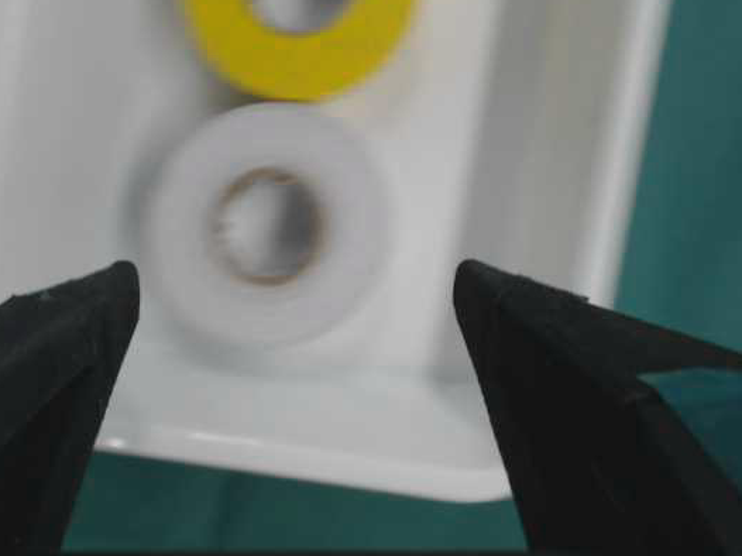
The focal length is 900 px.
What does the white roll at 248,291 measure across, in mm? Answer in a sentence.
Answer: The breadth of the white roll at 248,291 is about 75 mm.
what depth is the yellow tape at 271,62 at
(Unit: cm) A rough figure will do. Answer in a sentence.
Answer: The depth of the yellow tape at 271,62 is 28 cm.
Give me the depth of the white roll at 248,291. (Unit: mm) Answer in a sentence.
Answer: Measured from the camera, the white roll at 248,291 is 279 mm away.
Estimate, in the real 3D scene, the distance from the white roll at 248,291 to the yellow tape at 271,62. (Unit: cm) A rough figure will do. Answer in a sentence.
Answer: The direct distance between the white roll at 248,291 and the yellow tape at 271,62 works out to 7 cm.
